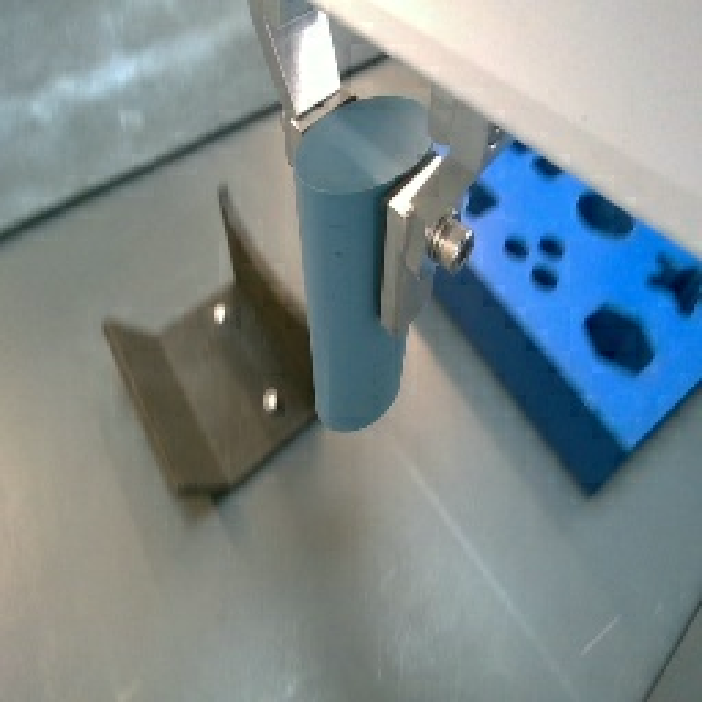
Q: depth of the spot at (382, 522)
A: The range from the camera to the spot at (382, 522) is 0.267 m.
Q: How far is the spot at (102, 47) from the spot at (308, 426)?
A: The real-world distance between the spot at (102, 47) and the spot at (308, 426) is approximately 0.356 m.
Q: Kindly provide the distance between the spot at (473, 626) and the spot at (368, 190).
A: A straight line from the spot at (473, 626) to the spot at (368, 190) would be 0.204 m long.
